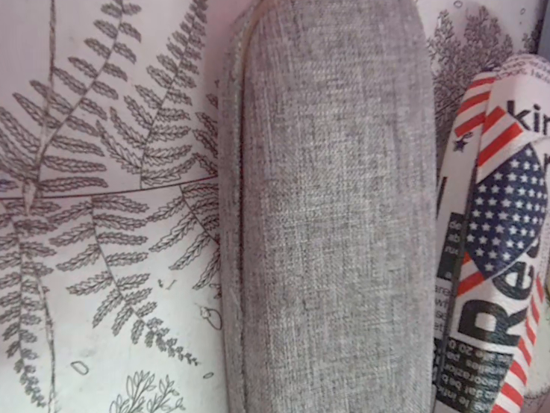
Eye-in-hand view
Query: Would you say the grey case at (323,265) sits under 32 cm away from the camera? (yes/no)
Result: Yes.
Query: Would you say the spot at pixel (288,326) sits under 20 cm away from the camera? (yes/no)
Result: Yes.
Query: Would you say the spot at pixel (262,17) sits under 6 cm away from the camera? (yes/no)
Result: No.
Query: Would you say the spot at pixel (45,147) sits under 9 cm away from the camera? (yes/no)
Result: No.
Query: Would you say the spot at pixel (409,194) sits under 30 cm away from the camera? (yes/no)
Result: Yes.
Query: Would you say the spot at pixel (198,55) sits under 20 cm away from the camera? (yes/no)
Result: Yes.
